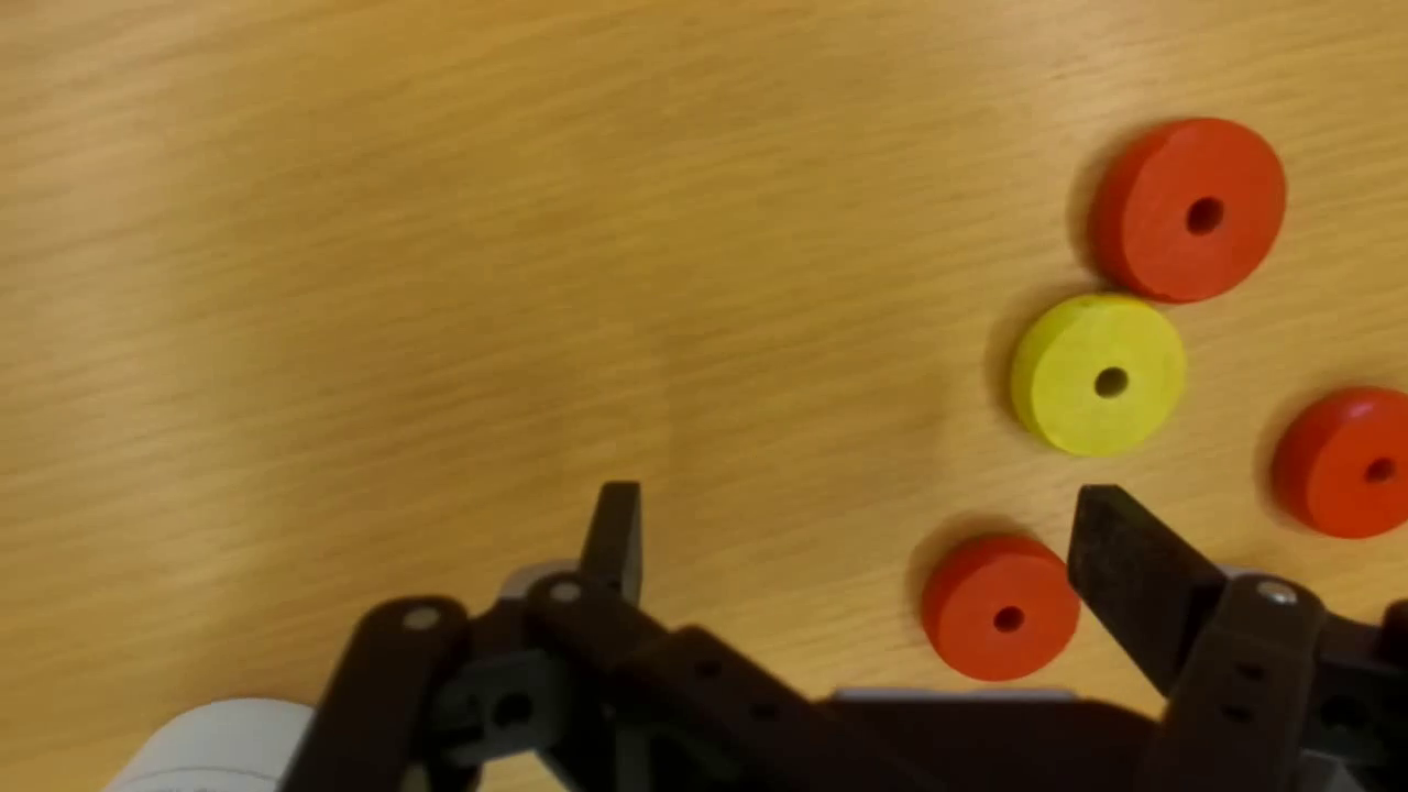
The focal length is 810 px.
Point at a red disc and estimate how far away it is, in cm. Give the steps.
Location: (1342, 452)
Endpoints: (1340, 391), (1340, 536)
Size in pixels = 536 - 391 = 145 px
Real size ~ 3.6 cm
Depth = focal length * real size / size in pixels = 810 * 3.6 / 145 = 20.1 cm
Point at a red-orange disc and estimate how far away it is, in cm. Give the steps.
Location: (1190, 201)
Endpoints: (1107, 172), (1270, 245)
Size in pixels = sqrt((1270 - 1107)**2 + (245 - 172)**2) = 179 px
Real size ~ 3.7 cm
Depth = focal length * real size / size in pixels = 810 * 3.7 / 179 = 16.7 cm
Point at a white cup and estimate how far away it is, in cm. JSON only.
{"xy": [222, 749], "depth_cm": 17.5}
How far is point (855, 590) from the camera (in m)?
0.198
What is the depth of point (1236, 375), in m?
0.188
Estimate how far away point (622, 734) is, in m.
0.096
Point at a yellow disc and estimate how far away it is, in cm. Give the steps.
Location: (1097, 364)
Endpoints: (1011, 375), (1184, 375)
Size in pixels = 1184 - 1011 = 173 px
Real size ~ 3.7 cm
Depth = focal length * real size / size in pixels = 810 * 3.7 / 173 = 17.3 cm
